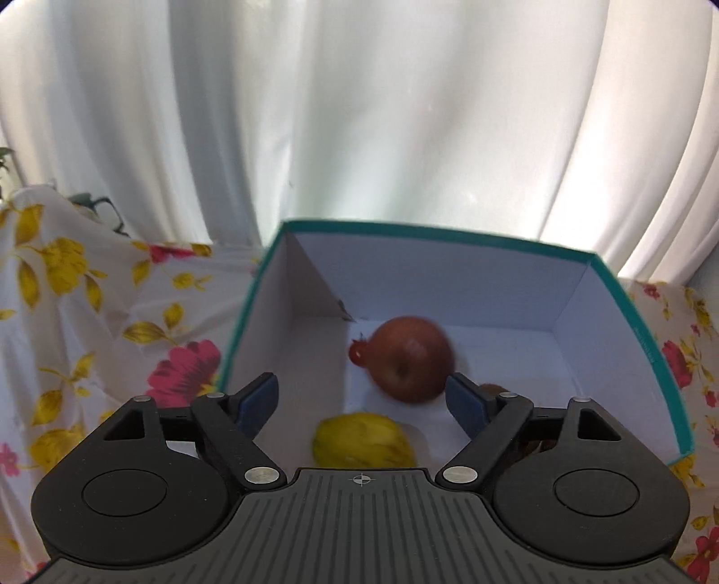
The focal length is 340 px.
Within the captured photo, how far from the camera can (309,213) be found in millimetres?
361

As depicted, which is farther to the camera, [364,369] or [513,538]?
[364,369]

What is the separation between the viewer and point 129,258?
304 millimetres

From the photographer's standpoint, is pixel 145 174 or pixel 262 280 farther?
pixel 145 174

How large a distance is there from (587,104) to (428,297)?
0.911ft

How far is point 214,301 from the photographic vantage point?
32.8cm

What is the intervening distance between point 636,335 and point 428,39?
305 mm

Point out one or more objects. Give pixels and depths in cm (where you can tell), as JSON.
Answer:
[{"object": "red apple", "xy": [411, 359]}, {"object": "yellow fruit", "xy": [361, 442], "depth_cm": 18.0}, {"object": "teal box", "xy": [449, 234], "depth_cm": 25.8}, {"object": "small red fruit", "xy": [358, 353], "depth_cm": 27.9}, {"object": "brown kiwi", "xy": [494, 387]}]

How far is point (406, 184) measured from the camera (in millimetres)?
345

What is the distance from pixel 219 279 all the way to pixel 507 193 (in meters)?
0.34

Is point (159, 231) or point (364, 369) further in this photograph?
point (159, 231)

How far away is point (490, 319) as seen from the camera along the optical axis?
319mm

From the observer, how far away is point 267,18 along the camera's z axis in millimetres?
209

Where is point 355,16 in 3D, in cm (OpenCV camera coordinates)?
(-0.4, -23.8, 21.2)

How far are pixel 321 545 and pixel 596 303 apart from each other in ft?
1.00

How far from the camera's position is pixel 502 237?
0.843 feet

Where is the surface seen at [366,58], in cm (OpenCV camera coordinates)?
(0.6, -21.0, 24.3)

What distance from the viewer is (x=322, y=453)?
184 millimetres
